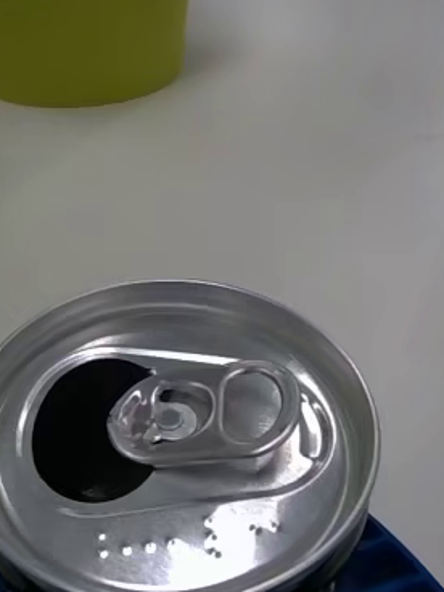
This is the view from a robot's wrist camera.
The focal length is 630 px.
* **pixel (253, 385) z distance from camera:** 86 mm
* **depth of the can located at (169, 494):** 74 mm
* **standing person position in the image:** standing person not visible
